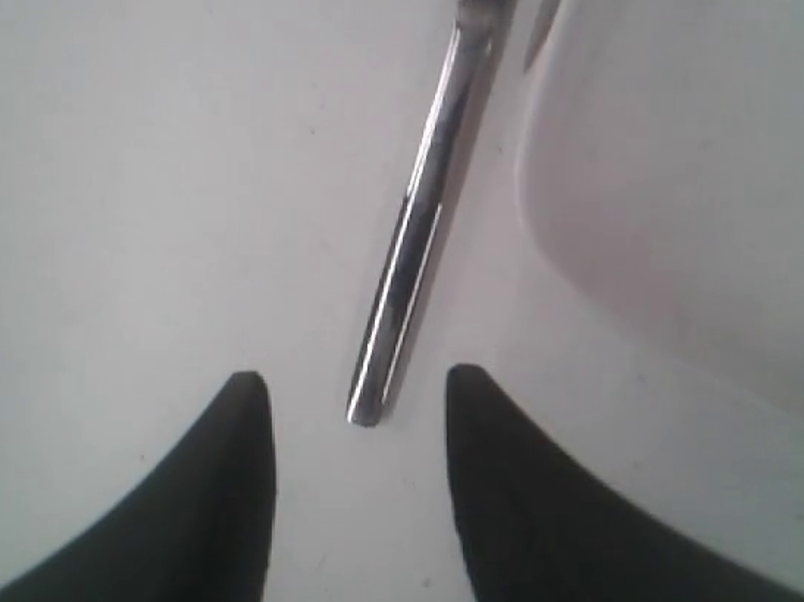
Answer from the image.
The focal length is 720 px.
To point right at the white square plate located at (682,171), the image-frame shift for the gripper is up.
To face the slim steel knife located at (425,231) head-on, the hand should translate 2.0 cm right and 2.0 cm up.
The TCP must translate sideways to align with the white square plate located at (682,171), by 7.7 cm right.
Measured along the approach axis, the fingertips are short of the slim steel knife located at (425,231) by 7.4 cm.
